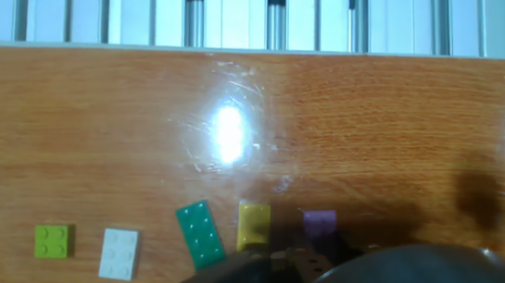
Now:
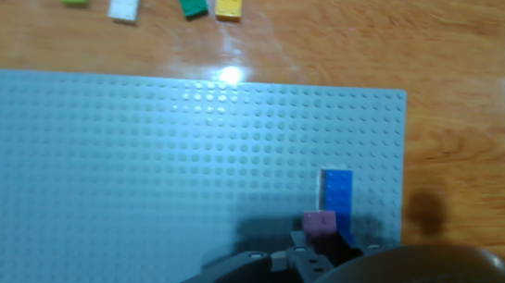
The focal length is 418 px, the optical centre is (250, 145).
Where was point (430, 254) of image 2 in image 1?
on the gripper
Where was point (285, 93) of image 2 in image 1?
out of view
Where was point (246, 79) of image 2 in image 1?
out of view
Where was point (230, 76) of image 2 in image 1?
out of view
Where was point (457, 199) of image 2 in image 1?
out of view
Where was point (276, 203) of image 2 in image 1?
out of view
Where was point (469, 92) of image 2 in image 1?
out of view
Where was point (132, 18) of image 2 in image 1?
[132, 276]
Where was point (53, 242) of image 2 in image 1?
out of view
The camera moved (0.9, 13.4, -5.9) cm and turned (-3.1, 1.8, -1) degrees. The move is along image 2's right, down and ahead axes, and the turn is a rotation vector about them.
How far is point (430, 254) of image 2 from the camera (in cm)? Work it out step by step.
In image 1: it moves with the camera, so can't triangulate
Depth by eye ~ 9.7 cm
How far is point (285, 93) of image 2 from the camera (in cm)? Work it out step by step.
In image 1: out of view, so can't triangulate
Depth by eye ~ 27.9 cm
